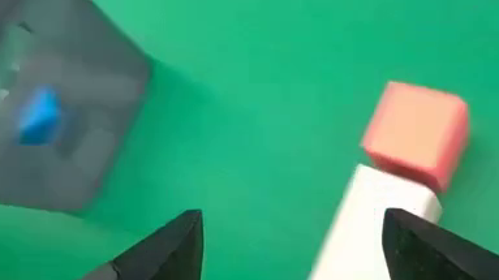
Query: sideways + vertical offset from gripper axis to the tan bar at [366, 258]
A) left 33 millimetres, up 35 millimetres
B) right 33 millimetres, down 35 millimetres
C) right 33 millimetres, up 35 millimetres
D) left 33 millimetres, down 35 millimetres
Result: B
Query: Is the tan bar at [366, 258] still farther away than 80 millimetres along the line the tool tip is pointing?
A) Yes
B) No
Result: B
